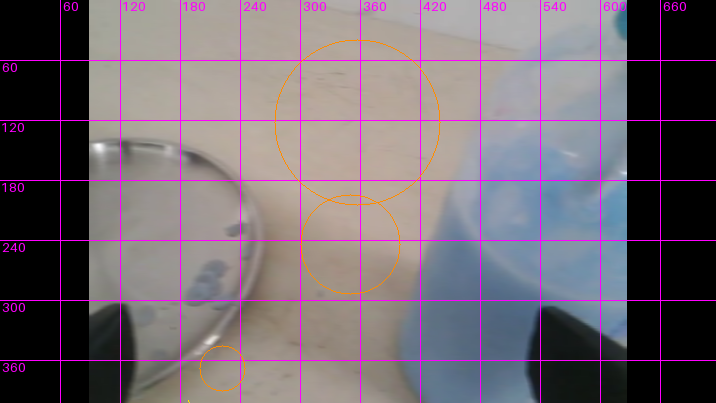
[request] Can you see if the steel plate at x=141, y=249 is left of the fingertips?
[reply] Yes.
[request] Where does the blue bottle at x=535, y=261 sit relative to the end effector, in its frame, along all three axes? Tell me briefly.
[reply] It needs 5.9 centimeters to the right, 0.9 centimeters up and 2.6 centimeters forward.
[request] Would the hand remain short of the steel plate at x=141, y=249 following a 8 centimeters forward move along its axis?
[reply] Yes.
